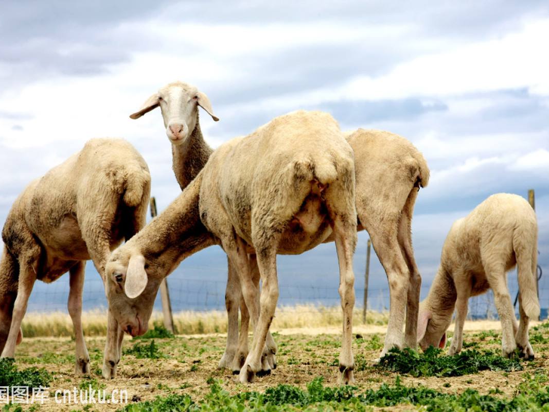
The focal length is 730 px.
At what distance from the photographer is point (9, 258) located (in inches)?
428

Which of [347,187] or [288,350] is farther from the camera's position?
[288,350]

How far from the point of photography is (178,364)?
9815mm

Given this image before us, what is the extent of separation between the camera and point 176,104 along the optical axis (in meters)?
9.53

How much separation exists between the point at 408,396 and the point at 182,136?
466 cm

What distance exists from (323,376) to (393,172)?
8.50 feet

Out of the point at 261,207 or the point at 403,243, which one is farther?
the point at 403,243

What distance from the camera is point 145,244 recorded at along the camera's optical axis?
8471mm

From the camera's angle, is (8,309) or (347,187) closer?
(347,187)

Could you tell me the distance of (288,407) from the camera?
18.1 feet

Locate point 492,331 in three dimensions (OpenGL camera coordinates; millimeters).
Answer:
(4093, -2350, -13649)

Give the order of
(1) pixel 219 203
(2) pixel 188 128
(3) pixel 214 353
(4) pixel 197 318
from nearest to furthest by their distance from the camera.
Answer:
(1) pixel 219 203
(2) pixel 188 128
(3) pixel 214 353
(4) pixel 197 318

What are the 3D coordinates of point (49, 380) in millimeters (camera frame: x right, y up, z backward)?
(-2629, -2031, -8466)

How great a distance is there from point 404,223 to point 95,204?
3866 millimetres

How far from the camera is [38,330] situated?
1921cm

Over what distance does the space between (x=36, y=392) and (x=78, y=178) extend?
2834 millimetres

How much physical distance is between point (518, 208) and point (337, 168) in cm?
388

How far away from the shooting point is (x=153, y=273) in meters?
8.53

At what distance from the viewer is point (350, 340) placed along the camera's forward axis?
679 cm

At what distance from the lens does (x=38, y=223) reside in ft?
32.6

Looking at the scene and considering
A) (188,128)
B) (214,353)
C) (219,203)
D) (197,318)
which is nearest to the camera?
(219,203)

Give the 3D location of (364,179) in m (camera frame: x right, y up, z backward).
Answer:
(1.10, 0.32, -8.91)

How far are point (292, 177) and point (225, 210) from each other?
139cm
